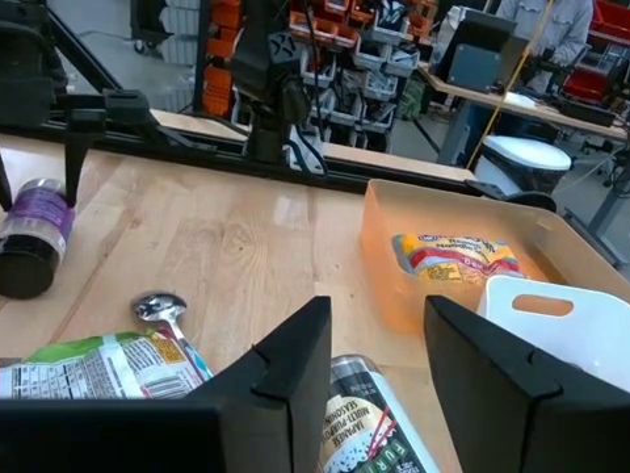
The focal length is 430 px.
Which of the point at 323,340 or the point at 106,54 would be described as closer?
the point at 323,340

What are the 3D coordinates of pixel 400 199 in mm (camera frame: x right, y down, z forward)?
(104, -45, 506)

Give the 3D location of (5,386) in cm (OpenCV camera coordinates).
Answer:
(-16.4, 8.0, 23.1)

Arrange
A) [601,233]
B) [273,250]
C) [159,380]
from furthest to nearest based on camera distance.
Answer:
[601,233] → [273,250] → [159,380]

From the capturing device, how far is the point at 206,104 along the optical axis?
2.515m

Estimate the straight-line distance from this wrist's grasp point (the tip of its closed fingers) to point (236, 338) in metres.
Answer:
0.248

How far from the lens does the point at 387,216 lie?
507mm

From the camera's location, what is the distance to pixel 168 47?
248.1 centimetres

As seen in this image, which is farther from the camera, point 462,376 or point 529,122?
point 529,122

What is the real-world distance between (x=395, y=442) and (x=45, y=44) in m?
0.332

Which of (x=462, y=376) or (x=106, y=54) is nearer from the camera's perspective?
(x=462, y=376)

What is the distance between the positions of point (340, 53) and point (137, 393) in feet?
6.842

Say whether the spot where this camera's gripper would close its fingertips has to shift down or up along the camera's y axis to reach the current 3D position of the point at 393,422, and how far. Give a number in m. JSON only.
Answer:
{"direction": "down", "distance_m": 0.082}

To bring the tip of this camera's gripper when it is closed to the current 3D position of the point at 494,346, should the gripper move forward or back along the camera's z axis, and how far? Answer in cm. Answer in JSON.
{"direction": "back", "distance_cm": 3.5}

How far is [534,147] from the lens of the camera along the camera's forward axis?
207.5 cm

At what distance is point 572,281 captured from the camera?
1.545 feet

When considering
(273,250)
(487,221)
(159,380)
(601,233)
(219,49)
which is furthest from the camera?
(601,233)

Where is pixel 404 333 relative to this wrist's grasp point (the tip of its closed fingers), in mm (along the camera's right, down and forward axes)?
(65, 68, 269)

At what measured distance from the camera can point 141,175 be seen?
20.53 inches

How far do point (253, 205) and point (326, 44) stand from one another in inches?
68.53

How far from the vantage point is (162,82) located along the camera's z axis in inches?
117.70

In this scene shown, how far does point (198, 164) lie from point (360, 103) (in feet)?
5.659

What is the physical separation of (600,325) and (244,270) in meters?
0.320

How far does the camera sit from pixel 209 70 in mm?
2408

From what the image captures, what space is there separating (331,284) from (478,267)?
14.7cm

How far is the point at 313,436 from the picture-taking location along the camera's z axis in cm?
7.7

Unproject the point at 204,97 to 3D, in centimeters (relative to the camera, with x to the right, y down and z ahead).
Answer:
(-64.2, -80.4, 250.1)
